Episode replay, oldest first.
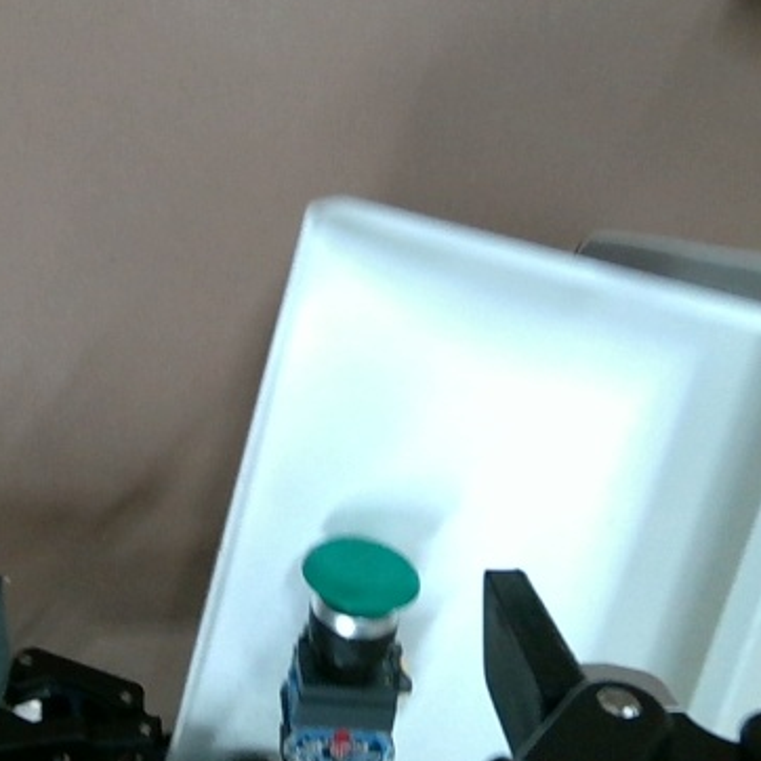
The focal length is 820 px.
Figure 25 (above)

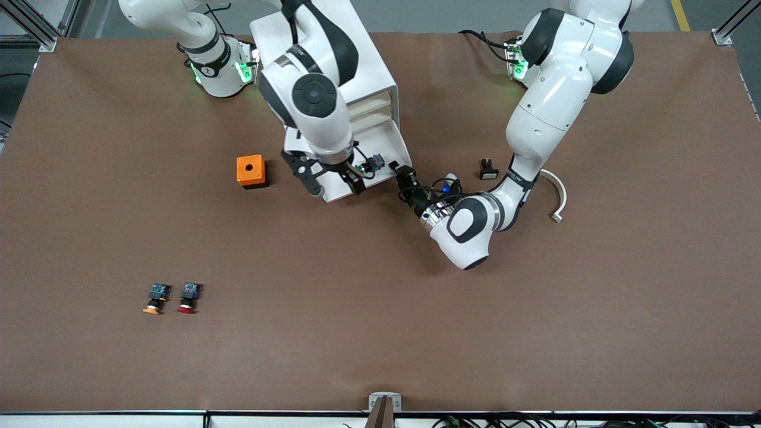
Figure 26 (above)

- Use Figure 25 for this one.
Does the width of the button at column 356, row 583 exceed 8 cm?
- no
